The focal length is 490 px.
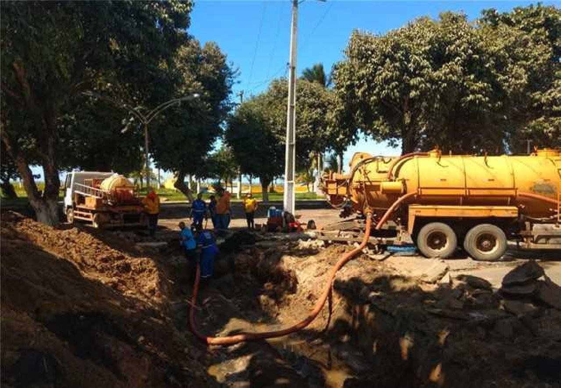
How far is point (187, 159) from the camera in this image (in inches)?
1210

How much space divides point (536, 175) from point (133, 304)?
9980 mm

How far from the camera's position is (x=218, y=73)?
3359cm

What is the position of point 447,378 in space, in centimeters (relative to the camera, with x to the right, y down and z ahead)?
(199, 220, 582)

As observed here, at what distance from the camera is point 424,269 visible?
10.6 meters

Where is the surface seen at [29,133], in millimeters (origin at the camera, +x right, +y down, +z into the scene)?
(-11148, -2678, 21625)

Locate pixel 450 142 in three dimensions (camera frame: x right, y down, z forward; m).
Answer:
(8.01, -2.45, 22.95)

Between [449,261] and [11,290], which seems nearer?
[11,290]

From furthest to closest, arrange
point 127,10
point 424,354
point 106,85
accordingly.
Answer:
point 106,85
point 127,10
point 424,354

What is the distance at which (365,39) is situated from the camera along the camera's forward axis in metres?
21.2

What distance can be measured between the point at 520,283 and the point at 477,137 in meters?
16.3

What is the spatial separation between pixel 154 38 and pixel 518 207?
11.7 m

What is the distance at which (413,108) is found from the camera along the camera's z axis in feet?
69.8

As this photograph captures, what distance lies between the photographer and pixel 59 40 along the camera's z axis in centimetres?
1111

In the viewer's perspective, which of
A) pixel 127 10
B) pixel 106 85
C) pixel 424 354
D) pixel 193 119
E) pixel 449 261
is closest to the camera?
pixel 424 354

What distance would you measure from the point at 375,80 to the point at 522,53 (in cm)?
827

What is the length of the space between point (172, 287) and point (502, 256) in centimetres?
825

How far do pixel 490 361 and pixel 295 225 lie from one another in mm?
12851

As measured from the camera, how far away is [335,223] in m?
13.8

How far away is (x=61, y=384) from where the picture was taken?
14.0 feet

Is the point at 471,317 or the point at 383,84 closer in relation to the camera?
the point at 471,317

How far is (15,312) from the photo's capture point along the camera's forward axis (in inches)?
193

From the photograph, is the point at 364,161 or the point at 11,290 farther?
the point at 364,161
